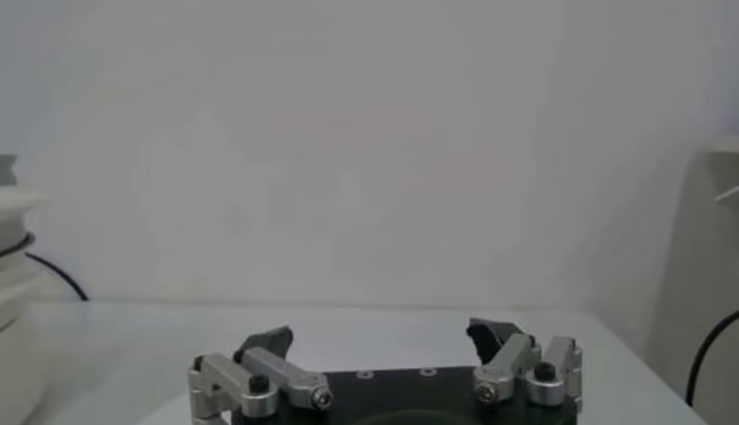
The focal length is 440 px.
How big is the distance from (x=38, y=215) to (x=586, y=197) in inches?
29.41

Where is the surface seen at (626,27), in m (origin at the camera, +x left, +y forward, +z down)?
(-0.281, 0.490, -0.203)

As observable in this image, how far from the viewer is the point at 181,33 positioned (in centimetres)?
53.7

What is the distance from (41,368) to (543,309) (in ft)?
1.83

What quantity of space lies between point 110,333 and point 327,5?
0.48 meters

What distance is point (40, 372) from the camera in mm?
357

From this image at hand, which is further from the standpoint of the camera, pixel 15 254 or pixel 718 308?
pixel 718 308

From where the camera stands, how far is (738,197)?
48.2 centimetres

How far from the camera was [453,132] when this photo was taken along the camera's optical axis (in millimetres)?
533

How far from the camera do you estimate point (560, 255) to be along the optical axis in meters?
0.56

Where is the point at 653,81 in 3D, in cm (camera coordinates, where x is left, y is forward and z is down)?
(-31.9, 49.9, -14.7)

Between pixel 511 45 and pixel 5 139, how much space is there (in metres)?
0.68

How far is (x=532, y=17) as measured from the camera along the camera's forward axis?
496mm

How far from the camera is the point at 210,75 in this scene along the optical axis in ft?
1.79

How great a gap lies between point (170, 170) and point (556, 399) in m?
0.56

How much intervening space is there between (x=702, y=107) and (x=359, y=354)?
1.551 ft

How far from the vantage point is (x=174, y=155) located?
57.3 centimetres

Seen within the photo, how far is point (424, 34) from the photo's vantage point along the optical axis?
51.0 centimetres

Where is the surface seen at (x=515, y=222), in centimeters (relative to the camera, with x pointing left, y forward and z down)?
(-18.3, 55.2, 1.3)

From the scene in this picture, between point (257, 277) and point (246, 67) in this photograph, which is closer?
point (246, 67)
